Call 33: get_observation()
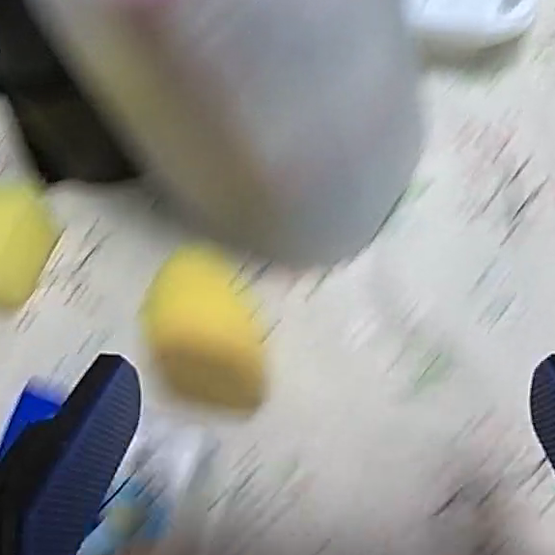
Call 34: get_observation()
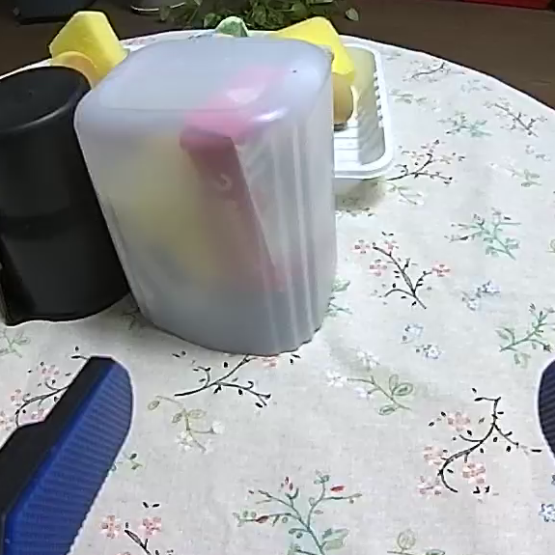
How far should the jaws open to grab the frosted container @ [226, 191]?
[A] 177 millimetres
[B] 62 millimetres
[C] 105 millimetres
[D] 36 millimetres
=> [C] 105 millimetres
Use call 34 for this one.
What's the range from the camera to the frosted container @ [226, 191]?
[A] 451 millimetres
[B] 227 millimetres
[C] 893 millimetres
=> [B] 227 millimetres
